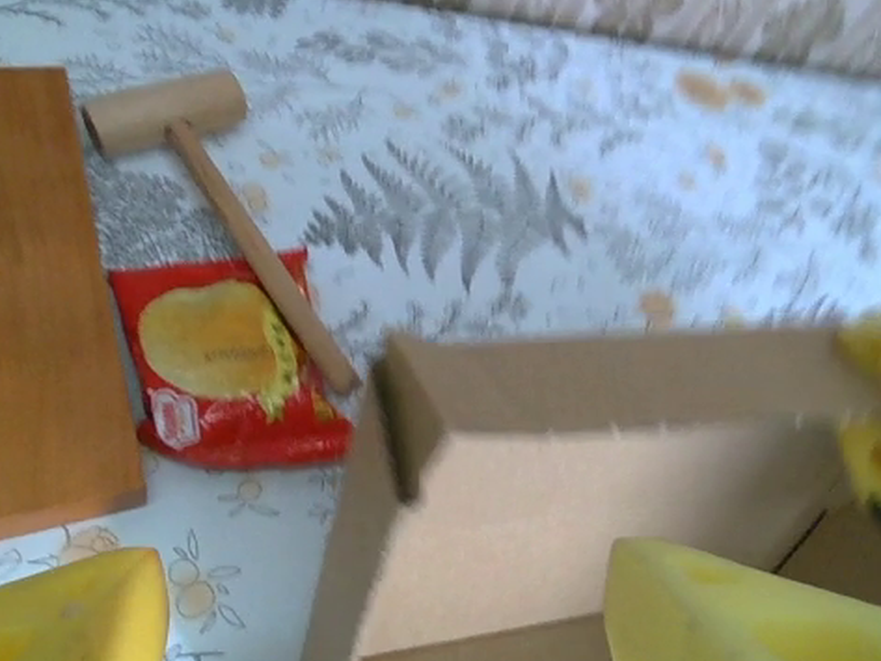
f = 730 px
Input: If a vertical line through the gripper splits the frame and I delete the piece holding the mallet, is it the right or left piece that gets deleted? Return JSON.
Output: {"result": "left"}
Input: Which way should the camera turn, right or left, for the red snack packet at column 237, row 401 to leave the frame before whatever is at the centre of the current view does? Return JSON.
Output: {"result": "right"}
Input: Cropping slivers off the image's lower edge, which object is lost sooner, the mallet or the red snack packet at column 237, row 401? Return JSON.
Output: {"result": "the red snack packet"}
